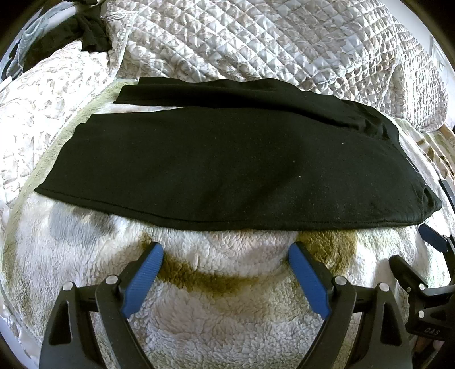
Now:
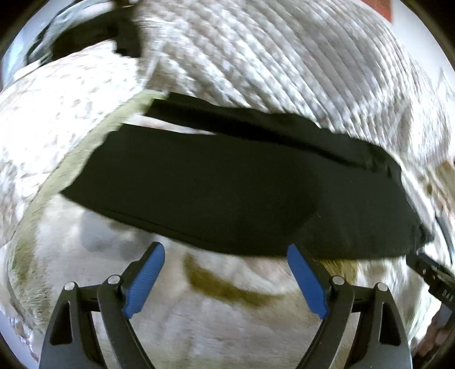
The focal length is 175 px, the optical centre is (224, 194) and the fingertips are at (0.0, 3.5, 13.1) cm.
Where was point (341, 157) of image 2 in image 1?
[330, 119]
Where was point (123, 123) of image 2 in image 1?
[92, 113]
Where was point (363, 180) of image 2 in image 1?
[356, 142]
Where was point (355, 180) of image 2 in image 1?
[348, 141]
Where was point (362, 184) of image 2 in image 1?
[356, 145]
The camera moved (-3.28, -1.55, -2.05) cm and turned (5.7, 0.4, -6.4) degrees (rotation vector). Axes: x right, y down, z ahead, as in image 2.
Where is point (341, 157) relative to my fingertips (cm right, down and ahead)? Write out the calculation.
Match in image 1: (330, 119)
Lens distortion: too large to triangulate
Depth ≈ 25.5 cm
Right of the camera ≈ 20.6 cm
Down from the camera ≈ -6.6 cm
From the fingertips = (right, down, depth) − fingertips = (20.6, -6.6, 25.5) − (0.0, 3.5, 13.1) = (20.6, -10.1, 12.4) cm
Between the fingers? no
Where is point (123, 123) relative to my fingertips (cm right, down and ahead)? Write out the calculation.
Match in image 1: (92, 113)
Lens distortion: too large to triangulate
Depth ≈ 23.1 cm
Right of the camera ≈ -16.4 cm
Down from the camera ≈ -11.5 cm
From the fingertips = (right, down, depth) − fingertips = (-16.4, -11.5, 23.1) − (0.0, 3.5, 13.1) = (-16.4, -15.0, 10.0) cm
Between the fingers? no
